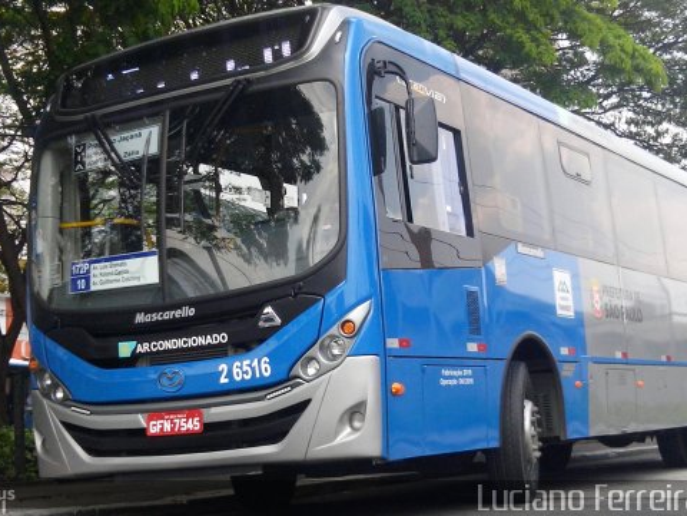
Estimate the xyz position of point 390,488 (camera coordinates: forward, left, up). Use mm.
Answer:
(12640, -512, -2529)

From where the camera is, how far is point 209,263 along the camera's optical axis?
7655 mm

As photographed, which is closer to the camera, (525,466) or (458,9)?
(525,466)

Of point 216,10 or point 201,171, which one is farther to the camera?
point 216,10

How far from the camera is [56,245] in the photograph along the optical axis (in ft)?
27.4

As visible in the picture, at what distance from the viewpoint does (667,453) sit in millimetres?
14047

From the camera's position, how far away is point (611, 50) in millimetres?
15531

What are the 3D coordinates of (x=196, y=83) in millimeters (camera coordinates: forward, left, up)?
(8048, 1024, 1215)

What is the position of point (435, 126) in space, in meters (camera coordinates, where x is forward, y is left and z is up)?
(7.85, -0.63, 0.90)

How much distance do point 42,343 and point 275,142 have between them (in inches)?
87.9

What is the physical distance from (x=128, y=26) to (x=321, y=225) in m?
4.75

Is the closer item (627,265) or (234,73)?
(234,73)

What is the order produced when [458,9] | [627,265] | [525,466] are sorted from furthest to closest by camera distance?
[458,9]
[627,265]
[525,466]

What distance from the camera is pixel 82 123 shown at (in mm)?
8475

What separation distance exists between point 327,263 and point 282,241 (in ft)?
1.16

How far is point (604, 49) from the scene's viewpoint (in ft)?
51.8

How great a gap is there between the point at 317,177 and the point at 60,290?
209 centimetres

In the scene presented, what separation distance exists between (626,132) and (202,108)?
14377mm

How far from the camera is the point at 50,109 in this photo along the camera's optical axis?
8.77m

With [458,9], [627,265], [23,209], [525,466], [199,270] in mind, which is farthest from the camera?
[23,209]

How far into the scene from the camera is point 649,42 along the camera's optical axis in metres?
19.9

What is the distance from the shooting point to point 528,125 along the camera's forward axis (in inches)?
408

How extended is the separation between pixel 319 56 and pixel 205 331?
1994 millimetres
